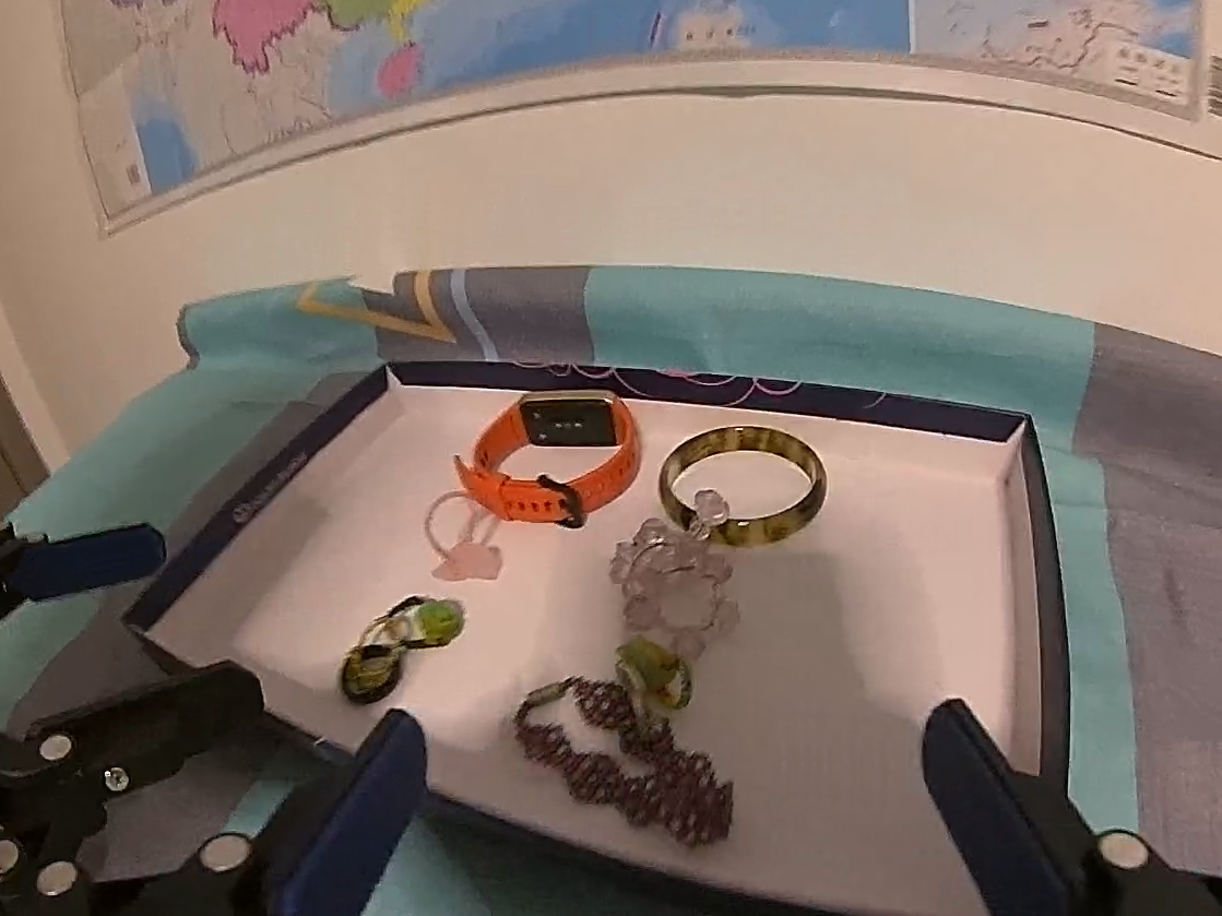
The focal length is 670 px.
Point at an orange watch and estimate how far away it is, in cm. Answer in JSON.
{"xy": [547, 418], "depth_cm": 27.4}
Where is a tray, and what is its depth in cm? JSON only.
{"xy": [917, 596], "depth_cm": 20.4}
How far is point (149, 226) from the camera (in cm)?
45.3
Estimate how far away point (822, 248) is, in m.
0.294
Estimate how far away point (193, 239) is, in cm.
44.1
